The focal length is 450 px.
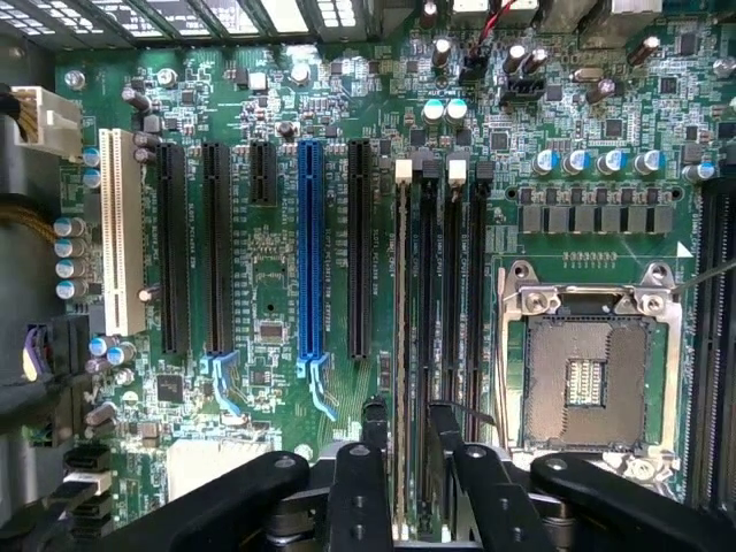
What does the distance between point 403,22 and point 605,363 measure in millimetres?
165

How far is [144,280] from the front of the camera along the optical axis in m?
0.200

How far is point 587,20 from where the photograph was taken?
6.68 inches

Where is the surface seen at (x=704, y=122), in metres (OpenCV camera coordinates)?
(0.136, -0.064, 0.180)

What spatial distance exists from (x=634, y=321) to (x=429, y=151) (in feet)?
0.359

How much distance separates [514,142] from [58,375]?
212 mm

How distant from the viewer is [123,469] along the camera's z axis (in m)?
0.208

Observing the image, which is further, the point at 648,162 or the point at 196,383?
the point at 196,383

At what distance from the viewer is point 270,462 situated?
0.099m

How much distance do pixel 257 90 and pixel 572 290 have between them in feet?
0.510

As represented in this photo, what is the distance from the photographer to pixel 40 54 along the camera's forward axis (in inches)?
7.61

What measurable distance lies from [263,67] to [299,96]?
20 mm

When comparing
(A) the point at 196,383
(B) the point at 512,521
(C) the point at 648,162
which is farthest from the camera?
(A) the point at 196,383

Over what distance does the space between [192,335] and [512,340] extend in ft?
0.457

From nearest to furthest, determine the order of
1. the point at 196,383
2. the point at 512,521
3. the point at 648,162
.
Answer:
the point at 512,521 → the point at 648,162 → the point at 196,383

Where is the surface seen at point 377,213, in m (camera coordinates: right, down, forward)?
(0.004, -0.029, 0.192)

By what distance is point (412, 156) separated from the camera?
18.5cm

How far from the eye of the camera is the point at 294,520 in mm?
94

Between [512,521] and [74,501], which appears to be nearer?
[512,521]

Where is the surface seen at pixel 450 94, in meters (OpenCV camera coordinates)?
(0.034, -0.077, 0.186)

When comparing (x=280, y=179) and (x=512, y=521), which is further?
(x=280, y=179)

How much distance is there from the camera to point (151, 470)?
0.208 m

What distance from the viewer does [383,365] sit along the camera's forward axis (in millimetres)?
196
